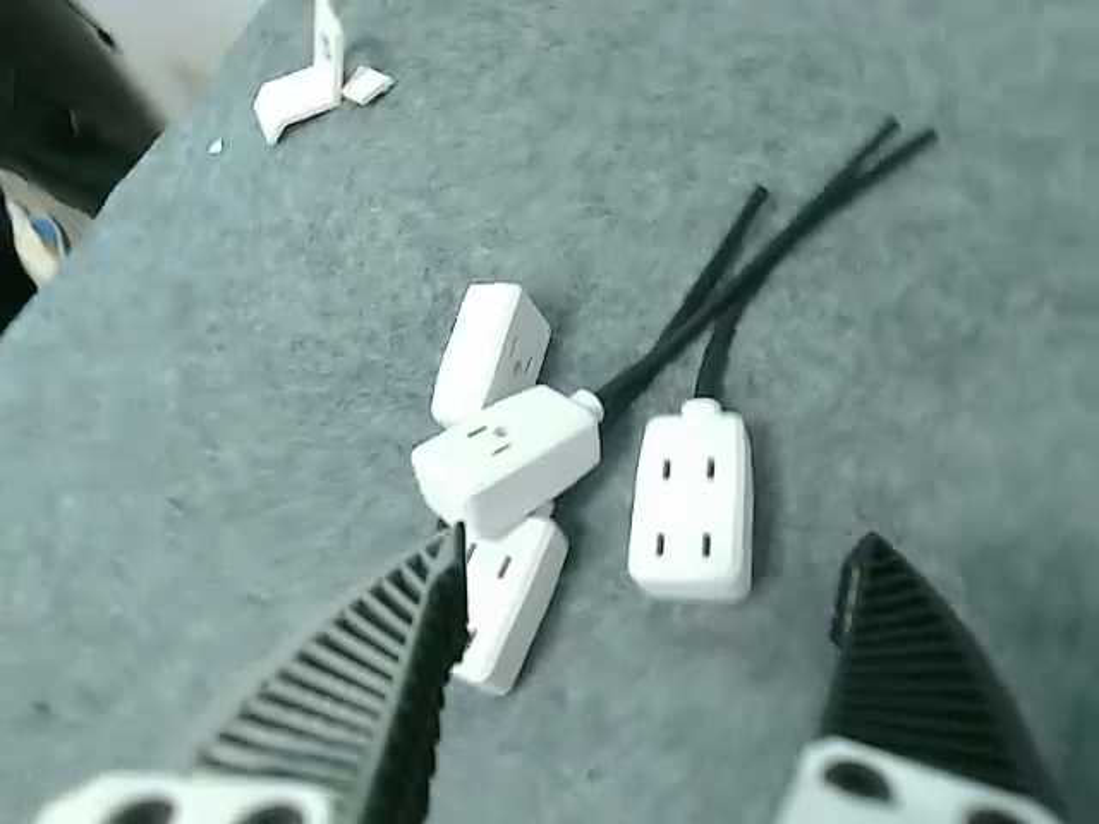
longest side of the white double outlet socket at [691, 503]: 5.1 cm
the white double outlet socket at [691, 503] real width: 2.8 cm
